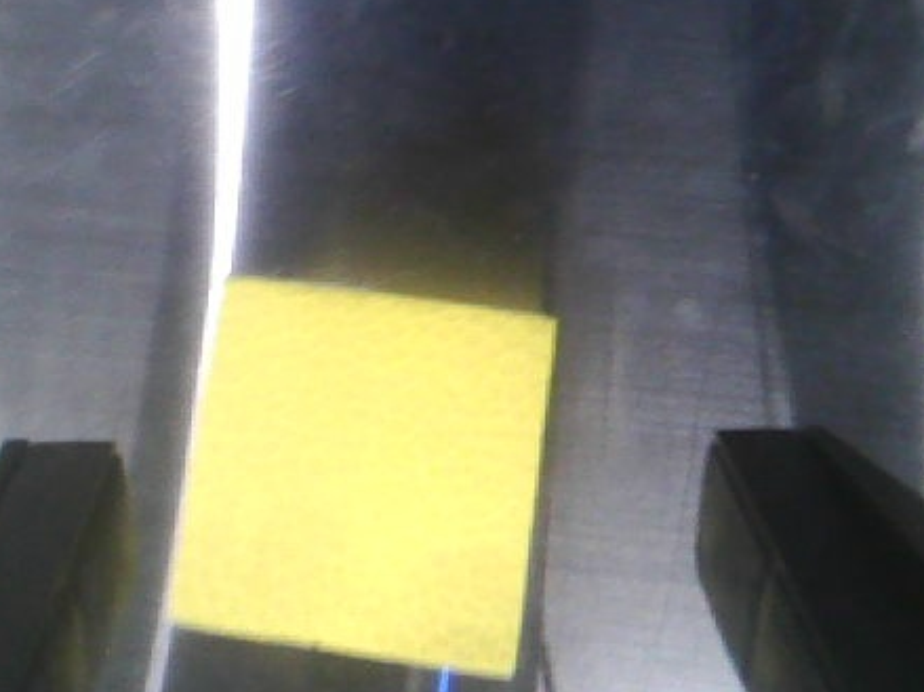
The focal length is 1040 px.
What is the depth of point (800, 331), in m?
0.229
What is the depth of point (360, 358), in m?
0.155
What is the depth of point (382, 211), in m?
0.238
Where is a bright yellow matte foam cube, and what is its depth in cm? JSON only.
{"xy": [360, 507], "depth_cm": 15.3}
